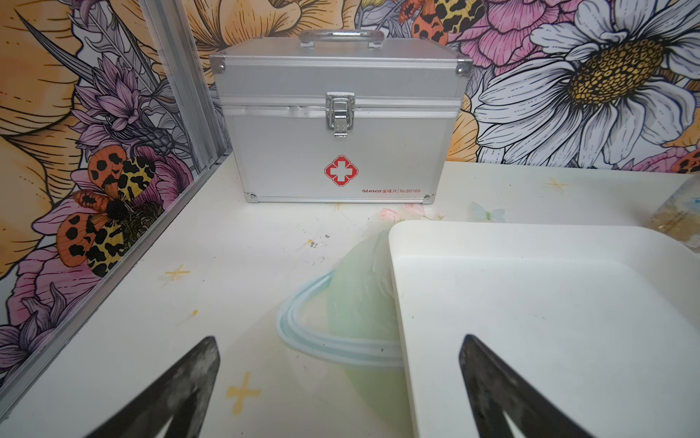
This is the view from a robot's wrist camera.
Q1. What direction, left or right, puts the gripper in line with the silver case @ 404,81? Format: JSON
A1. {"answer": "right"}

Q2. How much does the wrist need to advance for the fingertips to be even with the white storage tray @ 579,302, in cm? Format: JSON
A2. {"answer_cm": 10.3}

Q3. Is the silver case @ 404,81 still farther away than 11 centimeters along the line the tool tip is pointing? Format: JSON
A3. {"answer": true}

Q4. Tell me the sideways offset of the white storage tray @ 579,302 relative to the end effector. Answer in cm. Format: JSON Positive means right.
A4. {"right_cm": 21.7}

